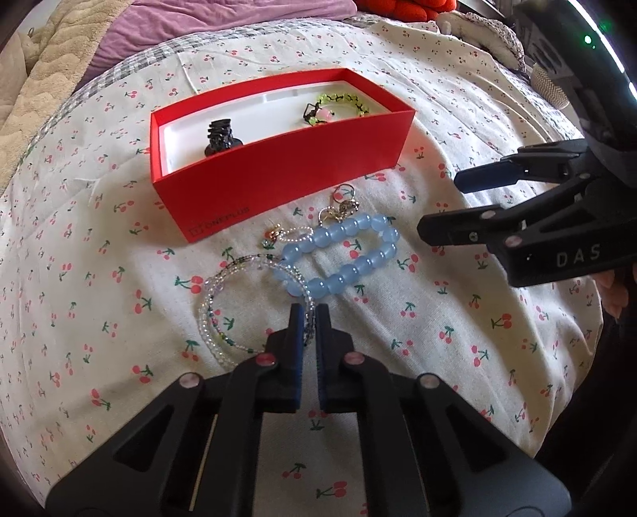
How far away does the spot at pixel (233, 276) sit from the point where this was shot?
14.2 centimeters
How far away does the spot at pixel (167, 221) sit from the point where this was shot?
15.4 centimeters
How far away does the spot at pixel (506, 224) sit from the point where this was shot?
7.7 centimeters
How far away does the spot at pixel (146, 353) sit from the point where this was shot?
10.8 centimeters
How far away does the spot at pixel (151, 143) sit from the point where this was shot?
11.7 centimeters
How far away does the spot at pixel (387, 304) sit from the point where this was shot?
13.9 centimeters
